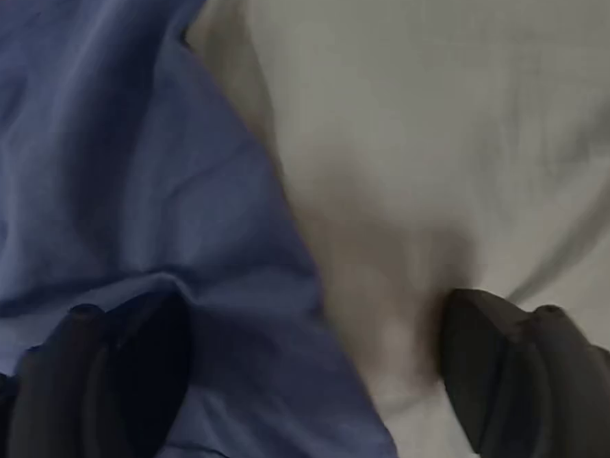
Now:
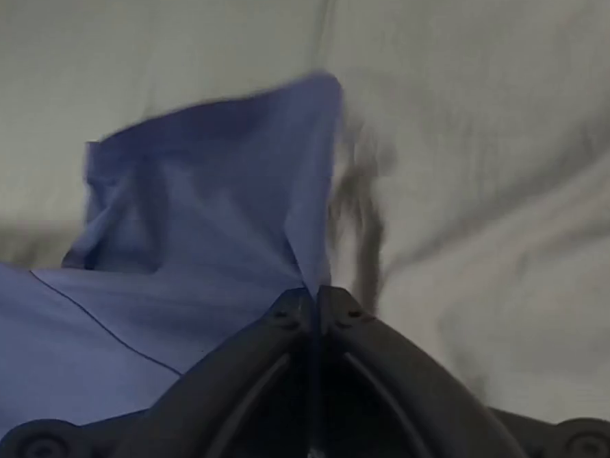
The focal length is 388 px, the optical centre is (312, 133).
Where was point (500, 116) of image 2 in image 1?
[537, 7]
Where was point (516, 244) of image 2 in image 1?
[583, 241]
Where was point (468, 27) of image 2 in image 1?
out of view
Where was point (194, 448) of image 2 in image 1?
on the gripper
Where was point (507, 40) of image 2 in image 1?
out of view
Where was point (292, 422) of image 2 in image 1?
on the gripper
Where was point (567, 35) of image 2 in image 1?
out of view
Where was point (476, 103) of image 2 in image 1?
out of view
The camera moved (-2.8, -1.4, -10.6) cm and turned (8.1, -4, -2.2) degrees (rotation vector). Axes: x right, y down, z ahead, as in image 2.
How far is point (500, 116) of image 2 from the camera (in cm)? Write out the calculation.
Match in image 1: (537, 7)
Lens distortion: too large to triangulate
Estimated depth ≈ 22.1 cm
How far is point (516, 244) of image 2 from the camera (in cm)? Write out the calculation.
Match in image 1: (583, 241)
Lens distortion: too large to triangulate
Estimated depth ≈ 18.6 cm
